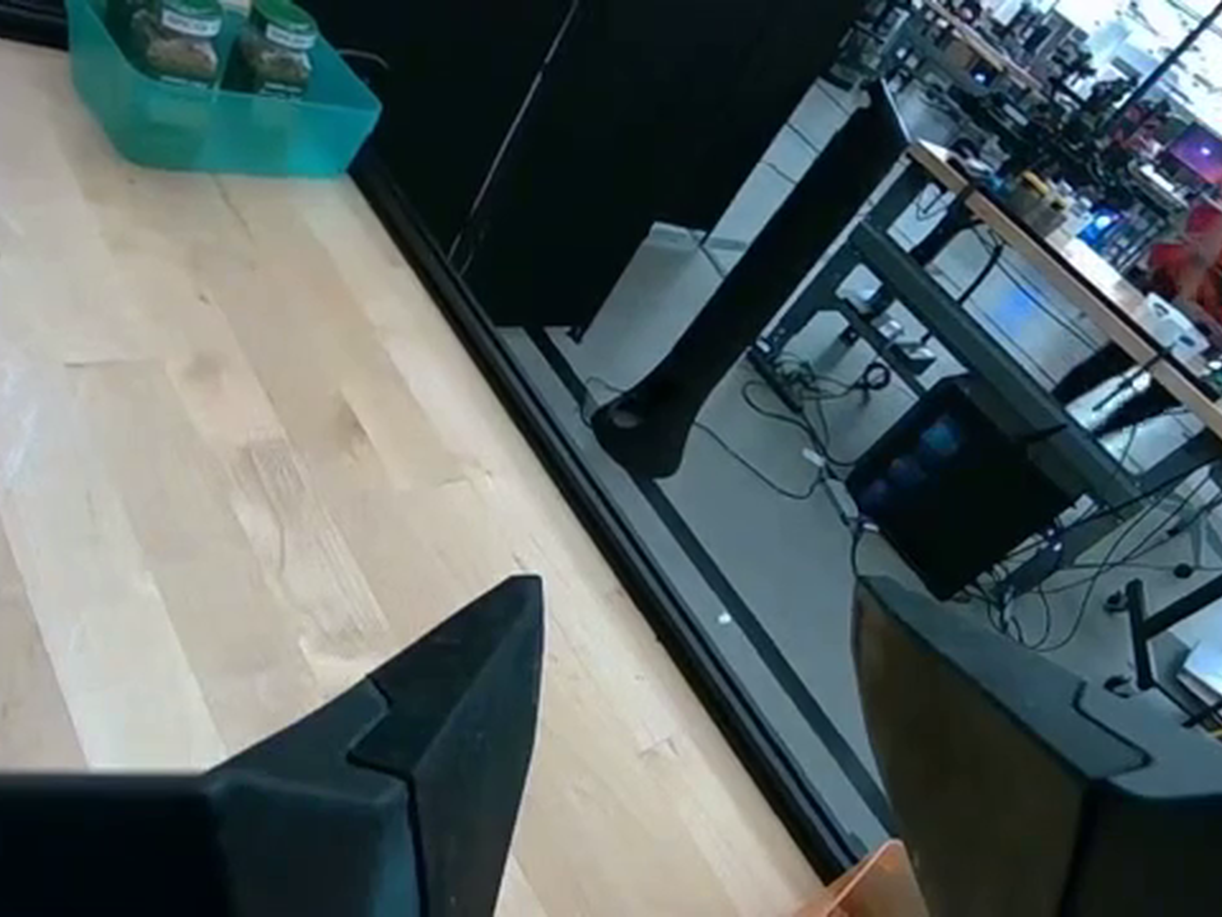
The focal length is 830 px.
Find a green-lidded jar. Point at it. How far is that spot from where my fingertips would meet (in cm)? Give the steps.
Where the fingertips would meet: at (698, 605), depth ≈ 10.9 cm
Green-lidded jar: at (271, 67), depth ≈ 57.2 cm
Ahead = object depth - fingertip depth = 57.2 - 10.9 = 46.3 cm
Right of the fingertips ≈ -25.3 cm
Down from the fingertips ≈ -29.5 cm
Distance = √(ahead² + right² + down²) = √(46.3² + (-25.3)² + (-29.5)²) = 60.4 cm
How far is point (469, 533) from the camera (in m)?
0.488
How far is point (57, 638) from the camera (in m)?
0.334
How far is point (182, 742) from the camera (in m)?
0.333
